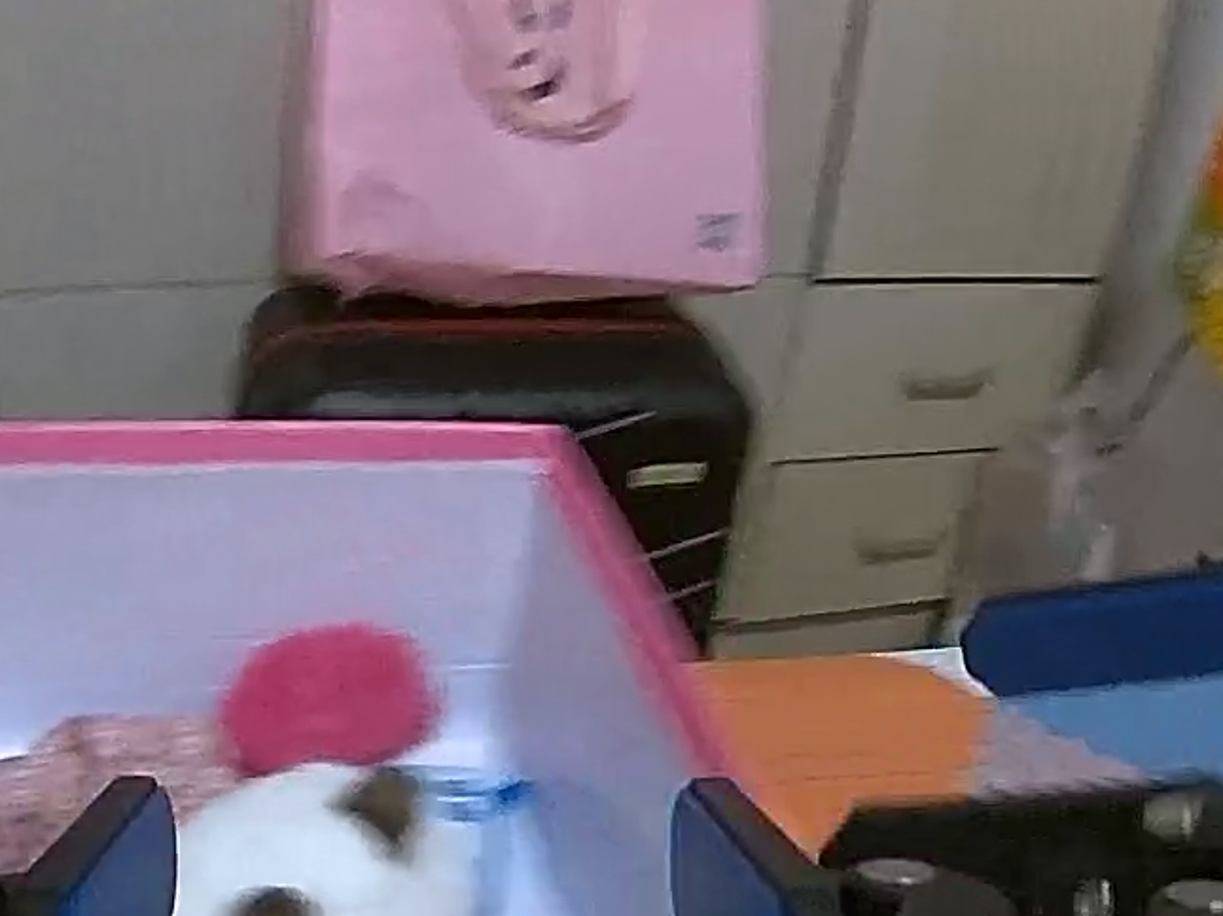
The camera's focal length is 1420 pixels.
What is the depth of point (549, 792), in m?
0.373
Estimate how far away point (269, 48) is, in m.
0.996
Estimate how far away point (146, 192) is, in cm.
103.0
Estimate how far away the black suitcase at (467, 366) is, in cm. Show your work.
Actual span ~ 34.3 cm
Endpoints: (312, 288), (735, 501)
Span in pixels = sqrt((735 - 312)**2 + (501 - 288)**2) = 474 px
Depth = focal length * actual span / span in pixels = 1420 * 34.3 / 474 = 102.8 cm
